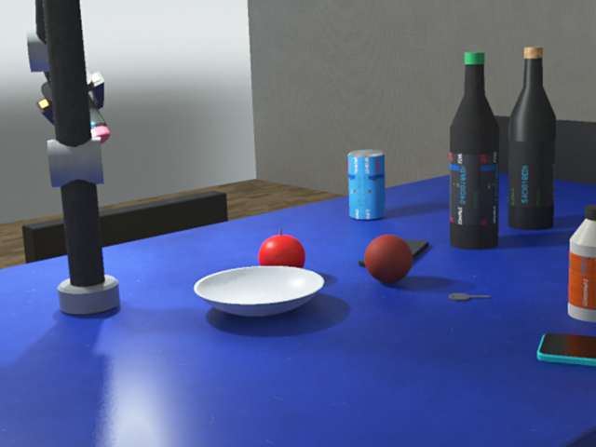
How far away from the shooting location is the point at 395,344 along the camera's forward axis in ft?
3.288

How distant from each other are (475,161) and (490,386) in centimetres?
54.6

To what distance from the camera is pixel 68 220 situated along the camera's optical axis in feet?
3.724

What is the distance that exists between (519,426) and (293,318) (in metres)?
0.378

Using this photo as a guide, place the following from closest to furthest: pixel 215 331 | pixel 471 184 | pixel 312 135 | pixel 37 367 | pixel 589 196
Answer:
1. pixel 37 367
2. pixel 215 331
3. pixel 471 184
4. pixel 589 196
5. pixel 312 135

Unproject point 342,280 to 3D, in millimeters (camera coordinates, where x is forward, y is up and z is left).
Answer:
(1253, -81, -62)

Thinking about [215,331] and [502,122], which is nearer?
[215,331]

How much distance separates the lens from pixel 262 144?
6539 millimetres

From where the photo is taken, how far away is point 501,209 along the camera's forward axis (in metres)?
1.660

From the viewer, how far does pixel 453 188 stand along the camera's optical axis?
54.57 inches

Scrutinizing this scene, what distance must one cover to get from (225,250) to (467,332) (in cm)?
53.3

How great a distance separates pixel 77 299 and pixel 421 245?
1.784 ft

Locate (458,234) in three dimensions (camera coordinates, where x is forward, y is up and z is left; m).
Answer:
(1.394, -0.017, -0.251)

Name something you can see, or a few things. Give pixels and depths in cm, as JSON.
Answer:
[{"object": "bowl", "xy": [259, 290], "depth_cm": 120.3}]

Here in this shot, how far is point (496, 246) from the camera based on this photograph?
140.2 centimetres

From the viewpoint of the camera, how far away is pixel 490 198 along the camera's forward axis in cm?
137.2

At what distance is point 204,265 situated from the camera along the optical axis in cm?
136.0

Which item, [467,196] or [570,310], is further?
[467,196]
